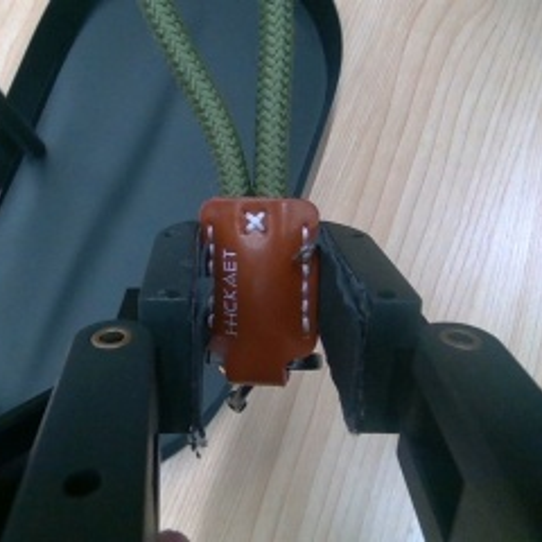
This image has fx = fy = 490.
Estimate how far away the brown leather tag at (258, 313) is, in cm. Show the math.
Real span ≈ 3.8 cm
Opposite edges: (258, 197), (258, 385)
Apparent span = 385 − 197 = 188 px
Depth = focal length × real span / apparent span = 490 × 3.8 / 188 = 9.9 cm
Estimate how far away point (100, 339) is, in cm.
7.8
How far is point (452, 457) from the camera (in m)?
0.063
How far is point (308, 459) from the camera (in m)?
0.255
